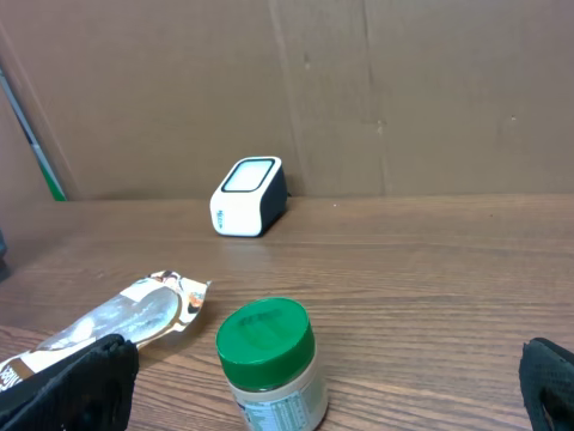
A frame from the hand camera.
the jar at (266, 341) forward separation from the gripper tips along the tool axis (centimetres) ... 12.5
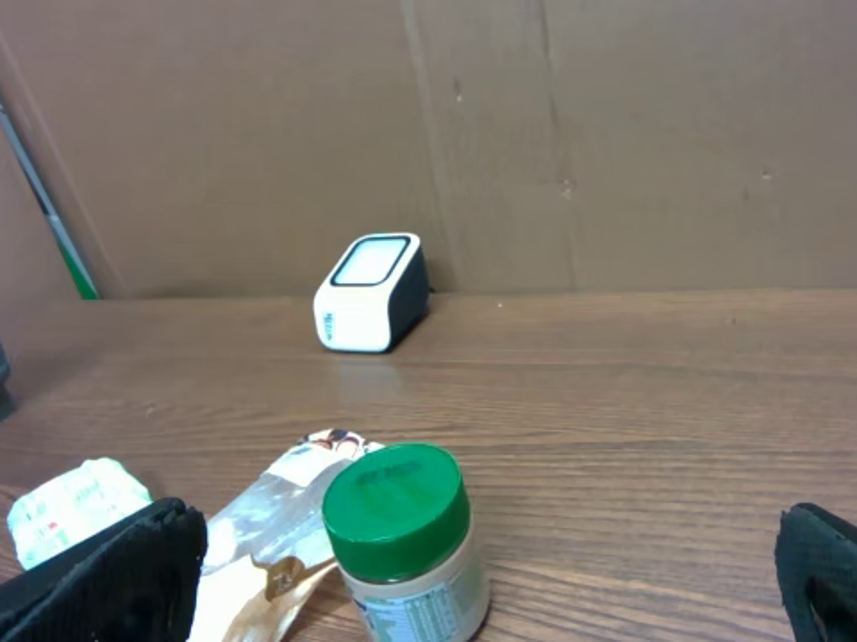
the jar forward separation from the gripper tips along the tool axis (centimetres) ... 12.5
